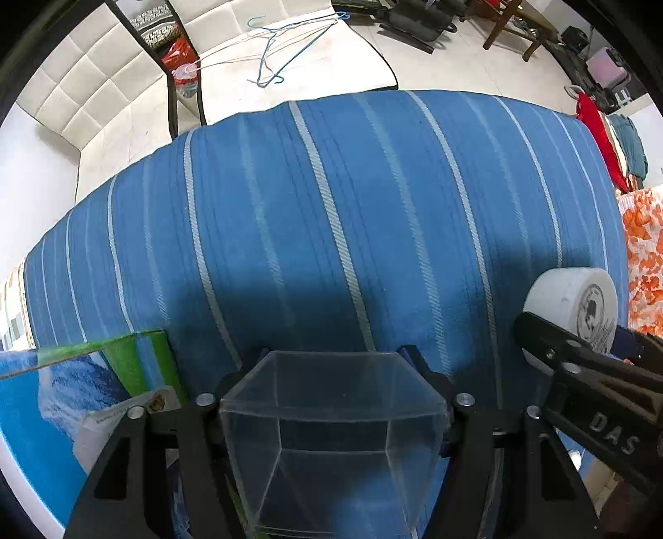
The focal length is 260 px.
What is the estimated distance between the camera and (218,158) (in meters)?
0.113

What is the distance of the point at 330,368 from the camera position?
97mm

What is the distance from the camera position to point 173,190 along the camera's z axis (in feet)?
0.374

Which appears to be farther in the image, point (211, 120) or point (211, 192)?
point (211, 120)

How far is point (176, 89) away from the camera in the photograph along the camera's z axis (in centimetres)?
44.2

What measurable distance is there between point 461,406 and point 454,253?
7.2 cm

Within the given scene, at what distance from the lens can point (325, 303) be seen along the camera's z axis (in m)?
0.114

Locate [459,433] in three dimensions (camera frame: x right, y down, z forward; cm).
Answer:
(3.9, 4.6, 6.1)

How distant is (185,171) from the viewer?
11.2 centimetres

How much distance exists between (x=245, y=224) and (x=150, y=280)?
0.217ft

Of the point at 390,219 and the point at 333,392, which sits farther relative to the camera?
the point at 390,219

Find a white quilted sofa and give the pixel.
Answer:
(103, 83)

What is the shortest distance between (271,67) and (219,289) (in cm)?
56.6

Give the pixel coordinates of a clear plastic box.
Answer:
(331,435)

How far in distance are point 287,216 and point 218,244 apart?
0.037 metres

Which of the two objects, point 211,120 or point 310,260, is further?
point 211,120

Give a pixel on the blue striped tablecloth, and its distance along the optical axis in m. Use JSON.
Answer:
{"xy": [331, 207], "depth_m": 0.112}

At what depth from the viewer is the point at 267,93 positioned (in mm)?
403

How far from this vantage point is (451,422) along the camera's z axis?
0.215 feet

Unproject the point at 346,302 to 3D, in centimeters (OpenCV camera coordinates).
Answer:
(0.6, 0.9, 11.4)
